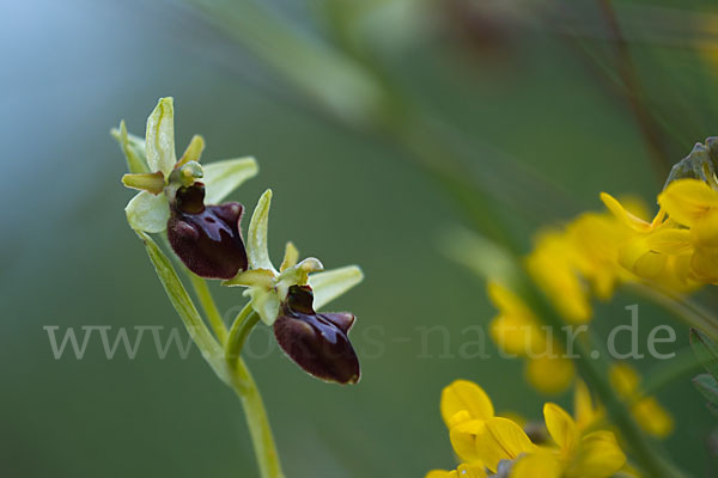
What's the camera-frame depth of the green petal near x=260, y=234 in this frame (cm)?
14.6 cm.

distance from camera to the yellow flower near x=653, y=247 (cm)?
13.3 cm.

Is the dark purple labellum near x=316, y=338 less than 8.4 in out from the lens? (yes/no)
Yes.

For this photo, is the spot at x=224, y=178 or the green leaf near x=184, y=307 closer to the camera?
The green leaf near x=184, y=307.

